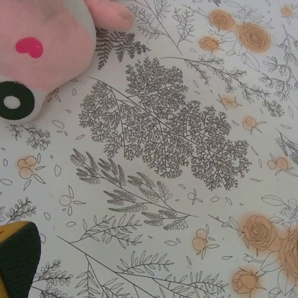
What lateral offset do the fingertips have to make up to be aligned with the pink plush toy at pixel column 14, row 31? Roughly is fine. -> 9 cm to the left or so.
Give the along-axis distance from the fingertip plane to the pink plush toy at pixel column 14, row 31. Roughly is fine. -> Roughly 10 cm.
